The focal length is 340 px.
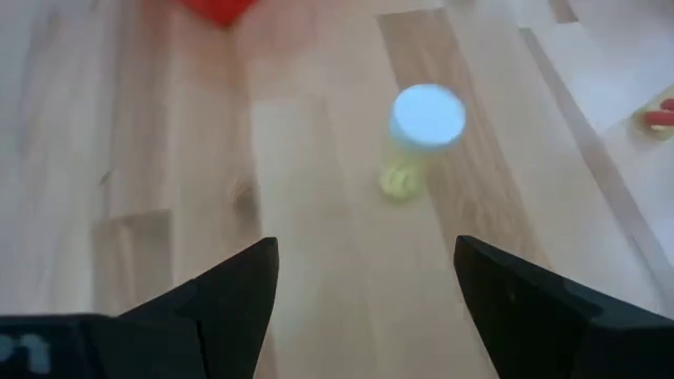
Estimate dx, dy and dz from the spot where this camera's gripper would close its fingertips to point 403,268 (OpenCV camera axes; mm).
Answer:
(22, 19, 63)

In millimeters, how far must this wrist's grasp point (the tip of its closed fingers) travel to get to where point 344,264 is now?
65

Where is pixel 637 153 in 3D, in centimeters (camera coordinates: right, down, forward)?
(18.5, -2.5, 20.9)

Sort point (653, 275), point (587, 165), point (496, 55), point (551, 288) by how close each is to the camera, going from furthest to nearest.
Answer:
point (496, 55) > point (587, 165) > point (653, 275) > point (551, 288)

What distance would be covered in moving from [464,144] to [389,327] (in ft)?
0.378

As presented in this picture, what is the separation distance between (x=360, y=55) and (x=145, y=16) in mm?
147

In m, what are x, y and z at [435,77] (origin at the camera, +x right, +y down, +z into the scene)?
(0.063, -0.076, 0.224)

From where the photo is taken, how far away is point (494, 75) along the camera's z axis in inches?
9.04

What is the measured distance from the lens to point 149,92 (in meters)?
0.203

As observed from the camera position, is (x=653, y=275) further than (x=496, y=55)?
No

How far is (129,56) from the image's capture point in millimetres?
213

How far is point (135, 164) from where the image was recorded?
188 mm

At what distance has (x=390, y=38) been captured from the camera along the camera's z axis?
0.228 meters

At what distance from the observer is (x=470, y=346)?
15.9 cm

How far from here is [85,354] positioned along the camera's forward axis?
3.6cm

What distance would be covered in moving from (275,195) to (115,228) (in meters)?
0.083

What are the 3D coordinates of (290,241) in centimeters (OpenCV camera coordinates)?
(-2.6, 2.5, 17.5)

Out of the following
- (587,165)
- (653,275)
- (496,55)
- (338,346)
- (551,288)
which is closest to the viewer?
(551,288)

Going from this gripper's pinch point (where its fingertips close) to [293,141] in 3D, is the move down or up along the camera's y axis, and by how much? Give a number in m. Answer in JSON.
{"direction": "up", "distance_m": 0.049}

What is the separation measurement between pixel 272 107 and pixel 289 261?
0.091 m

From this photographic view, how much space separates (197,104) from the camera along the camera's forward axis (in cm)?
19.9

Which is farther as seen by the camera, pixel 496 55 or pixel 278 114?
pixel 496 55

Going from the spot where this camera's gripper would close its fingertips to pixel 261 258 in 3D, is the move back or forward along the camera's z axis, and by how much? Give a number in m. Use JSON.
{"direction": "back", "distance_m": 0.022}

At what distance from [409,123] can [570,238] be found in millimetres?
130

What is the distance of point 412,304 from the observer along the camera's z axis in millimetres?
165

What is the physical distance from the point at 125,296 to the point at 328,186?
112 millimetres

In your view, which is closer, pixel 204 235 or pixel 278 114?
pixel 204 235
